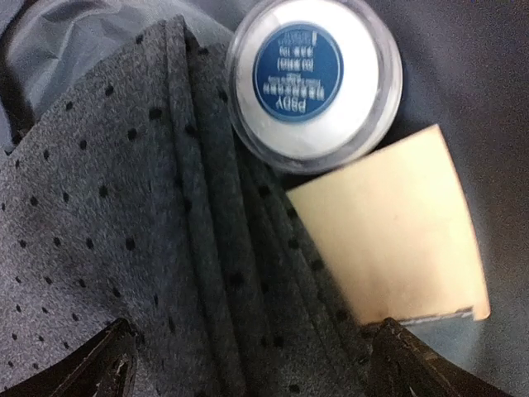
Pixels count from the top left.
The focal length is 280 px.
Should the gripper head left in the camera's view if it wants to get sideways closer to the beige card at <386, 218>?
no
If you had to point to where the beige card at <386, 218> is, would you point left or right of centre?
right
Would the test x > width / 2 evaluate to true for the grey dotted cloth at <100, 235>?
no
